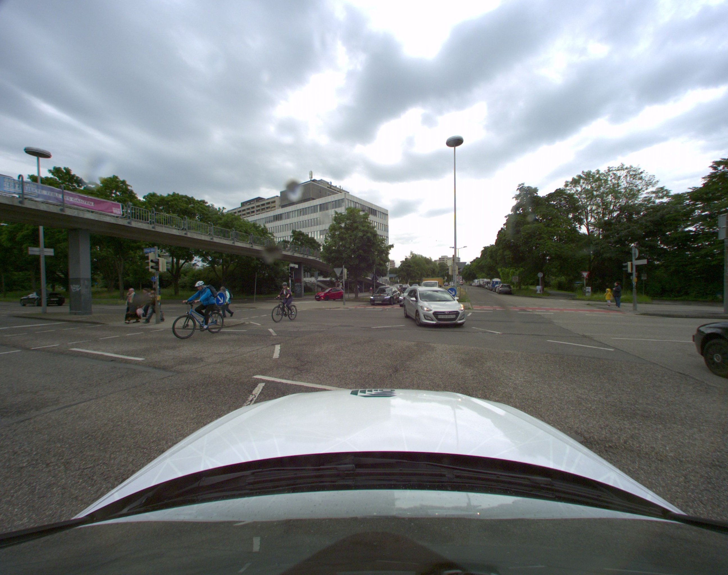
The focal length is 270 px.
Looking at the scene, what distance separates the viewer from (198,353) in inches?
249

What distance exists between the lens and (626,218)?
95.3ft

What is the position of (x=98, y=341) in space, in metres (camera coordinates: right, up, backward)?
(-8.00, -1.63, -8.05)

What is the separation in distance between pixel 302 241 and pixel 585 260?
4028 centimetres

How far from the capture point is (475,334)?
843 centimetres

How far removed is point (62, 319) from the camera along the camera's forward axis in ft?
45.7

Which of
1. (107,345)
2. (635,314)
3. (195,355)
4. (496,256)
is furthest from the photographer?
(496,256)

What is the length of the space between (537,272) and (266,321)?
116 feet

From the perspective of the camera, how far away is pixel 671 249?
92.6ft

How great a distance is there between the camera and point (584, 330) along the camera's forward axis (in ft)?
29.0

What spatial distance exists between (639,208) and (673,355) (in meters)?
31.6

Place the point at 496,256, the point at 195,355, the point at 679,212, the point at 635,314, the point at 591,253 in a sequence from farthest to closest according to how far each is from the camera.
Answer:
the point at 496,256, the point at 591,253, the point at 679,212, the point at 635,314, the point at 195,355

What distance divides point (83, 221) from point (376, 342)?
726 inches

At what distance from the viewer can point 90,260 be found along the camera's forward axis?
1577 cm

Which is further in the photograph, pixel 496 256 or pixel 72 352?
pixel 496 256

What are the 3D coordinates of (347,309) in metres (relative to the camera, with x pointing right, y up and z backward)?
(-1.46, -1.58, -18.65)

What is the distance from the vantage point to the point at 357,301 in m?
27.1

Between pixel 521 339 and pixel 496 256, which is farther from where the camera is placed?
pixel 496 256

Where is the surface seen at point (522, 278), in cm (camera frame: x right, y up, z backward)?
(2620, 126, -4660)

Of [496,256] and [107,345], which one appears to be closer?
[107,345]

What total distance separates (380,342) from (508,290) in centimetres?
3881

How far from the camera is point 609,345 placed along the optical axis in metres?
6.68

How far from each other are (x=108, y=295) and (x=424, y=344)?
59289mm
